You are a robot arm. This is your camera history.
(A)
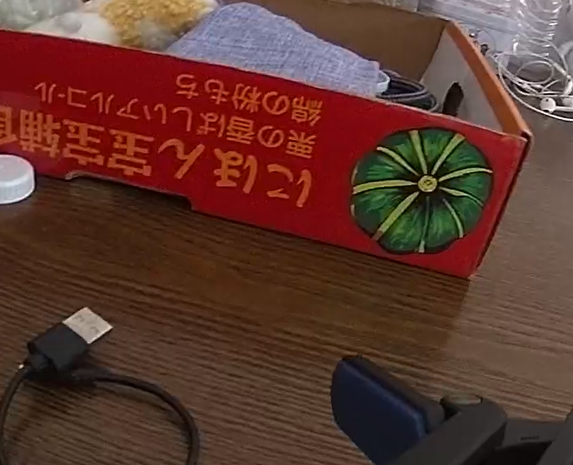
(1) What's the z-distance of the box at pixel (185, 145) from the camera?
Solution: 255 millimetres
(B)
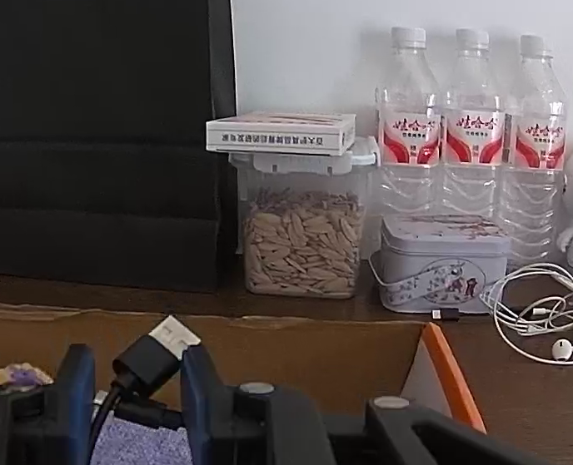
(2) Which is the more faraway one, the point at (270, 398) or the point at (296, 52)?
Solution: The point at (296, 52)
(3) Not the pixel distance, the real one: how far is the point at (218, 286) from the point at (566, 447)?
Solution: 322 millimetres
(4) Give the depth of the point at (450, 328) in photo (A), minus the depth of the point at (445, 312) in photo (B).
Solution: -240 millimetres
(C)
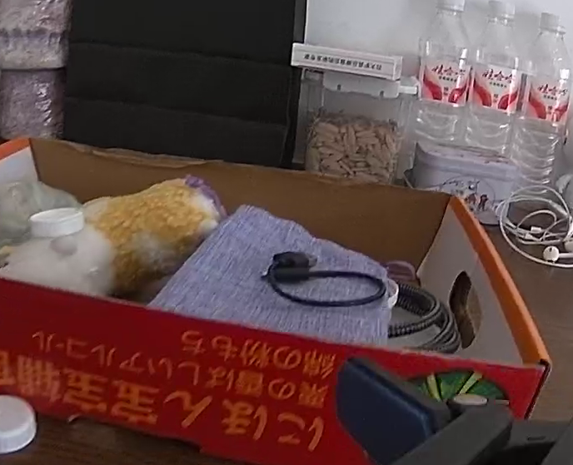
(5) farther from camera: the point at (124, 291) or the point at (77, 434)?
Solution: The point at (124, 291)
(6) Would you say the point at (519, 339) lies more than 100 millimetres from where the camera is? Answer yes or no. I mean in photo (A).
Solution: Yes
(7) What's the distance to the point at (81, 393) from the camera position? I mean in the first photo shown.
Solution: 177 millimetres
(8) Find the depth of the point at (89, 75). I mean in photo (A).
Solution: 241 millimetres
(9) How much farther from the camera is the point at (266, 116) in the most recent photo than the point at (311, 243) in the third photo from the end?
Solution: 360 millimetres
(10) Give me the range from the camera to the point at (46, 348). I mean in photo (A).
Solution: 171 millimetres
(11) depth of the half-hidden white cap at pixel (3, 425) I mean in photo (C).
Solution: 233 millimetres
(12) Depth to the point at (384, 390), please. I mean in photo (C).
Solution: 115 millimetres
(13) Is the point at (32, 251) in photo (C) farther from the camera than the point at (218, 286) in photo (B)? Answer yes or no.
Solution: No
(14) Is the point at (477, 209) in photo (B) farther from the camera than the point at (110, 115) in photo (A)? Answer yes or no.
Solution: Yes
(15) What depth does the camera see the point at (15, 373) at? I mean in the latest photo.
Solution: 246 millimetres
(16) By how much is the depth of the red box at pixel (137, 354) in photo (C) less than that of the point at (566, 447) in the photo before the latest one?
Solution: 83 millimetres
